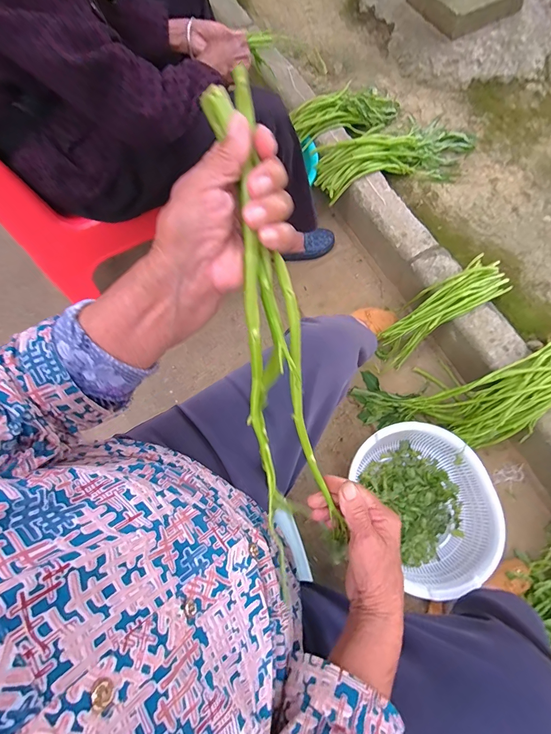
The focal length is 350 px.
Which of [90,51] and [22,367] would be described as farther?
[90,51]

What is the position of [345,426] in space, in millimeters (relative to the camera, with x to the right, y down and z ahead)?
(171, 146, 849)

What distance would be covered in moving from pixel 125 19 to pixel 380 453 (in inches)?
41.02

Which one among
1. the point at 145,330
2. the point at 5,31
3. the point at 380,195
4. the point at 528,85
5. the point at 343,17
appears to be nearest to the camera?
the point at 145,330

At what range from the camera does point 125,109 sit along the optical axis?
508 millimetres

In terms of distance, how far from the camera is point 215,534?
0.938ft

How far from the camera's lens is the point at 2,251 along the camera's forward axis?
1.321 meters

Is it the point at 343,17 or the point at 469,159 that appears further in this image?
the point at 343,17

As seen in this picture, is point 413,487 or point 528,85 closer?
point 413,487

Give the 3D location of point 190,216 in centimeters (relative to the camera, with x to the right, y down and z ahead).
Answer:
(-5.3, -9.4, 21.8)

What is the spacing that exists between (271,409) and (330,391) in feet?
0.316

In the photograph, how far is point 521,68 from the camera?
1.084m

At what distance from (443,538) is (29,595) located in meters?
0.818

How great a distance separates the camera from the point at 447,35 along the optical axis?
43.07 inches

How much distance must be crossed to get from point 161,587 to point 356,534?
181 millimetres

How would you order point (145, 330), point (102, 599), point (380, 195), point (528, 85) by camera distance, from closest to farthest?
point (102, 599), point (145, 330), point (380, 195), point (528, 85)

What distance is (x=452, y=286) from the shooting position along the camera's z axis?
78.6 cm

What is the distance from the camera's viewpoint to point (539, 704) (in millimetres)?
327

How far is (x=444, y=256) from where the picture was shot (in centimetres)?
83.7

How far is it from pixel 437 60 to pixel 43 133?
1.179 meters

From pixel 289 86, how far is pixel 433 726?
1394 mm

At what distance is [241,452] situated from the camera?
44.4 centimetres

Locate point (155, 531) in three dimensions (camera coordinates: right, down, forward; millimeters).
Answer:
(-84, 115, 243)
